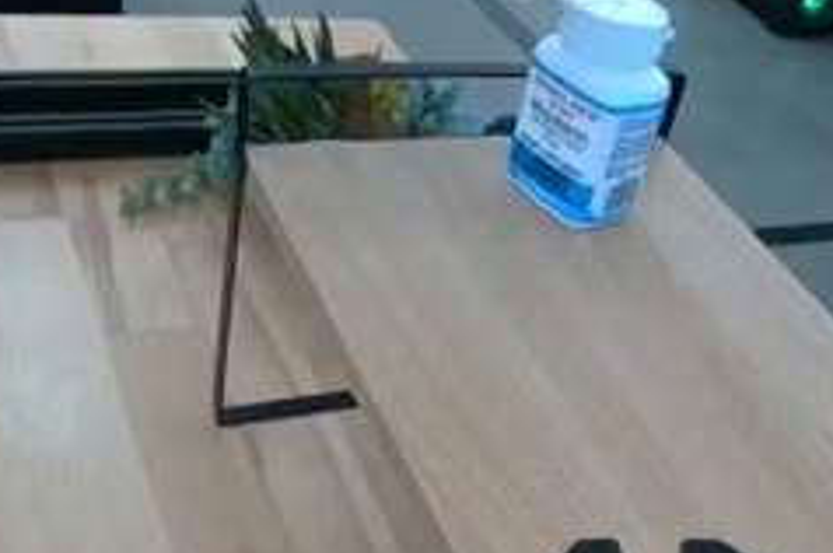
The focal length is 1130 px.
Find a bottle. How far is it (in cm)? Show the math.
Position in the image: (593, 103)
Endpoints: (525, 88), (661, 121)
Size in the image = sqrt((661 - 525)^2 + (121 - 88)^2) = 140 px
Real size: about 5.5 cm
Distance = focal length * real size / size in the image = 1130 * 5.5 / 140 = 44.4 cm
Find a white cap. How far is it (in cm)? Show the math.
Position in the image: (617, 33)
Endpoints: (561, 26), (670, 26)
Size in the image = 670 - 561 = 109 px
Real size: about 4.0 cm
Distance = focal length * real size / size in the image = 1130 * 4.0 / 109 = 41.5 cm
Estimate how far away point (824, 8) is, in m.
3.542
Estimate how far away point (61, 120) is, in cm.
67.8
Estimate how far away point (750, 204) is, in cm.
269.8
